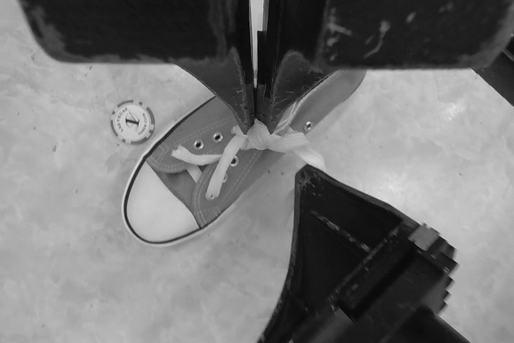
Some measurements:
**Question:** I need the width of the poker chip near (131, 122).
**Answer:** 1.6 inches

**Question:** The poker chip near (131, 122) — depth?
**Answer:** 11.1 inches

